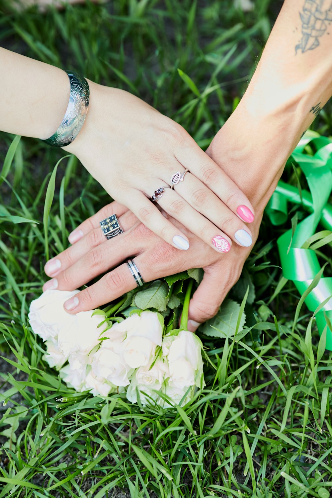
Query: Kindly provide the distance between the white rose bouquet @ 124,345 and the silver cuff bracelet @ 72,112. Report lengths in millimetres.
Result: 196 mm
